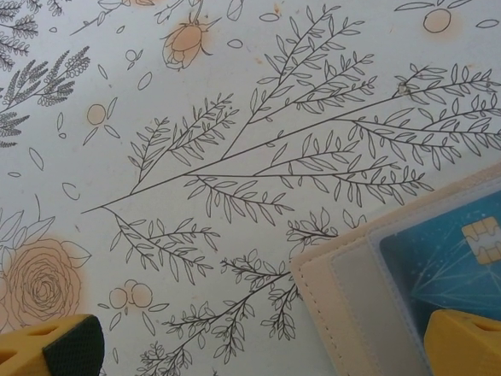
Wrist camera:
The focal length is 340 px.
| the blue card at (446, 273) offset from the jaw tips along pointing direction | 13 mm |
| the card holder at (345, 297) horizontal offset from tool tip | Right by 27 mm |
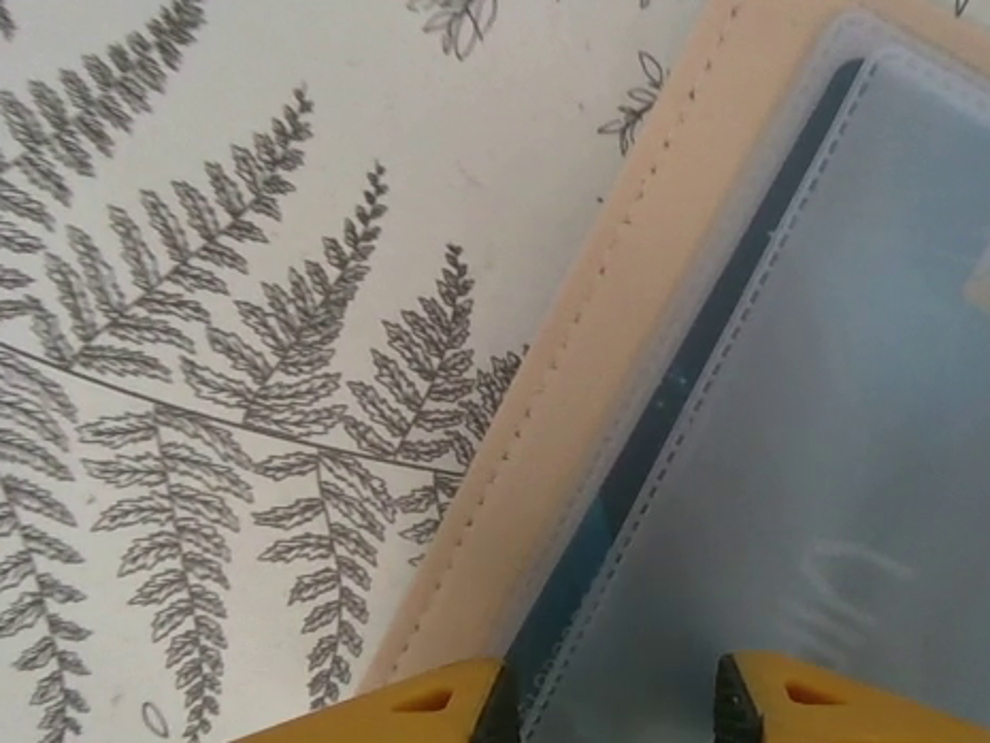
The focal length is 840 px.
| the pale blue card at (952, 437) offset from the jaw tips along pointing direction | 13 mm |
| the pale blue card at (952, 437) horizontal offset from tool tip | Right by 38 mm |
